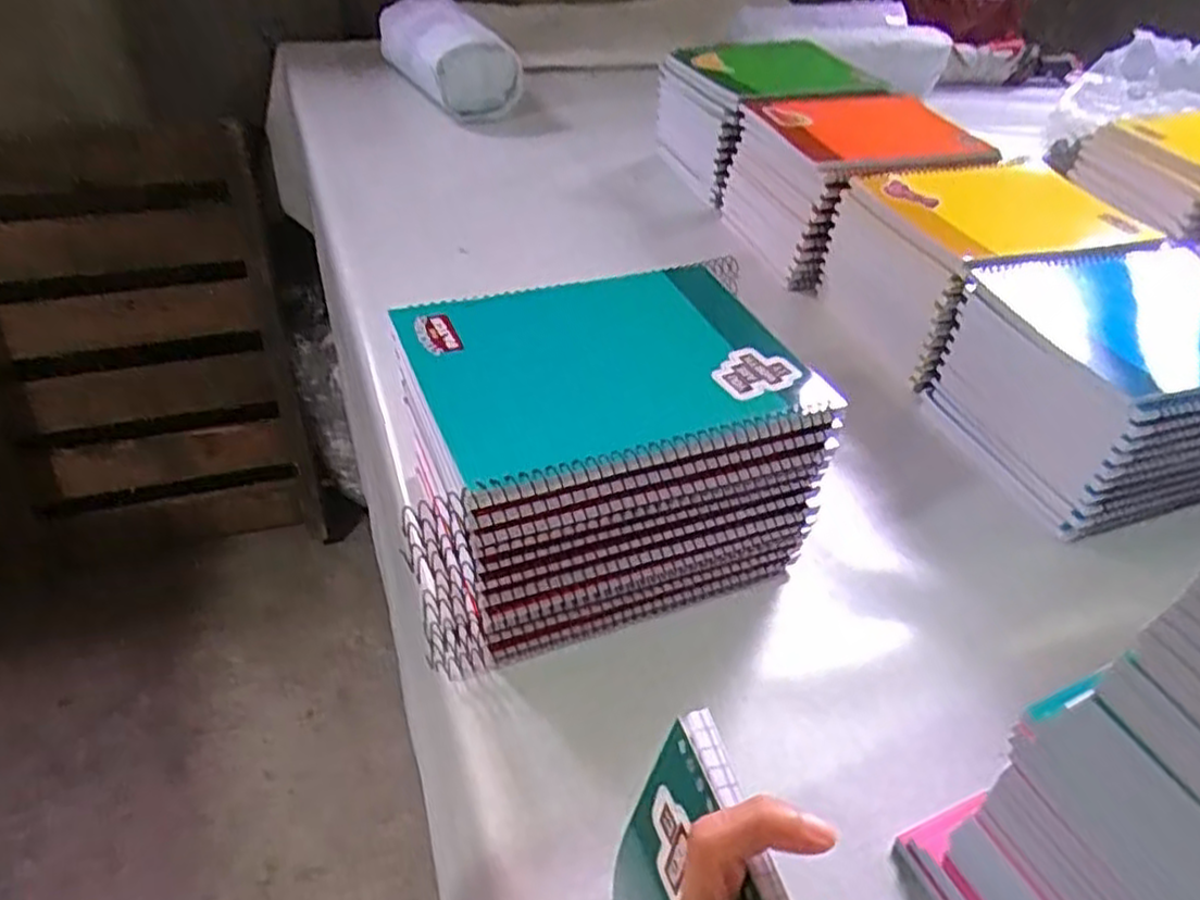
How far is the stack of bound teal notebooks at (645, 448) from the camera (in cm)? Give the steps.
Edge pixels: (402, 402), (846, 402)
Actual size ≈ 26.2 cm
Size in pixels = 846 - 402 = 444 px
Focal length ≈ 790 px
Depth = focal length · actual size / size in pixels = 790 · 26.2 / 444 = 46.6 cm
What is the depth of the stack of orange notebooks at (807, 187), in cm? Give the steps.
Edge pixels: (732, 160), (999, 160)
Actual size ≈ 26.3 cm
Size in pixels = 999 - 732 = 267 px
Depth = focal length · actual size / size in pixels = 790 · 26.3 / 267 = 77.8 cm
